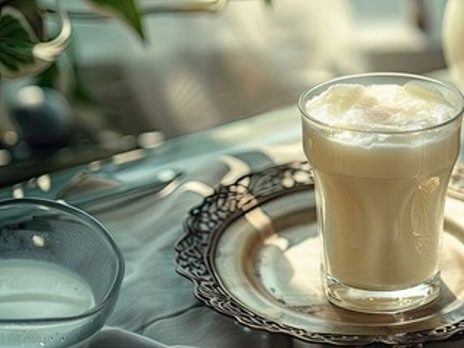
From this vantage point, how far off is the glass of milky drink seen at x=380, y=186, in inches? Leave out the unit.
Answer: 30.2
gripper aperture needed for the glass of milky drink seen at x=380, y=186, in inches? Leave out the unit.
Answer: 2.4
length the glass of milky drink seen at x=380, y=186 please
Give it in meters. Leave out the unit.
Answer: 0.110
